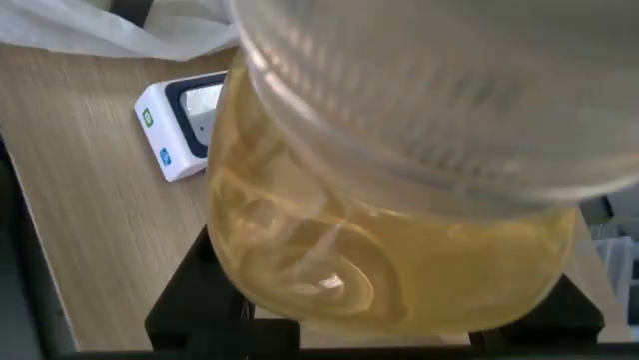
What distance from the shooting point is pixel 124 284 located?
0.316 m

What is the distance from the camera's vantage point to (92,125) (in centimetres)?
33.5

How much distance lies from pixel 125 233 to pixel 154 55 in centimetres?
19.5

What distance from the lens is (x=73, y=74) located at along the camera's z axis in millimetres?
336

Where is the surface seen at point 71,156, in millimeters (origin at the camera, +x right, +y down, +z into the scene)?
(-242, -22, 317)

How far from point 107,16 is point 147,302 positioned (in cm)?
27.8

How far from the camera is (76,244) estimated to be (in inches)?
11.85

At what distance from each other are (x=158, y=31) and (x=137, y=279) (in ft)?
0.863

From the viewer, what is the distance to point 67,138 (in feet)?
1.046

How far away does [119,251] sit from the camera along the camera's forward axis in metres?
0.321

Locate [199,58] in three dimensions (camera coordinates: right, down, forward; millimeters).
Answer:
(-158, -158, 428)

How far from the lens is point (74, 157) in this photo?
12.52 inches

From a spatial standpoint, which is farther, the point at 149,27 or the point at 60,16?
the point at 149,27

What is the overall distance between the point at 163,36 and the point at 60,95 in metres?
0.118

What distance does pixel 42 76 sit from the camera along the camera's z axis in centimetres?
31.9

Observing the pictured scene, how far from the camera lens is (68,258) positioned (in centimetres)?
29.5

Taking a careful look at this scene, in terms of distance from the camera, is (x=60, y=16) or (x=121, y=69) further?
(x=121, y=69)

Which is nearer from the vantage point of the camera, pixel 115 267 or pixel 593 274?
pixel 115 267

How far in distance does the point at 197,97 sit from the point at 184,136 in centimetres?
4.8

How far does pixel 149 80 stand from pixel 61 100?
0.296 ft

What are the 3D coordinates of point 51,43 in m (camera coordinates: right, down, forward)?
(-0.256, -0.129, 0.309)
